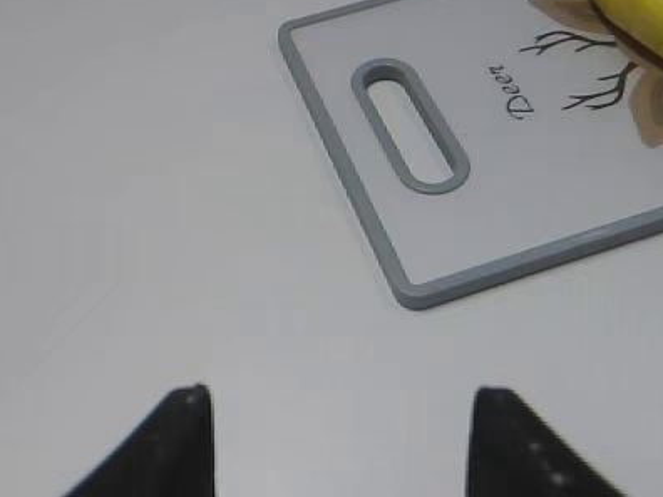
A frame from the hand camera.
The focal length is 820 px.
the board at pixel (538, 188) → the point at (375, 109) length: 0.101 metres
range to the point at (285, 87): 0.482 metres
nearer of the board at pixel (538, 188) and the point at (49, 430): the point at (49, 430)
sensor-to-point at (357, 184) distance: 0.426 metres
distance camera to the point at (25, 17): 0.535 metres
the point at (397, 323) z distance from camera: 0.385 metres
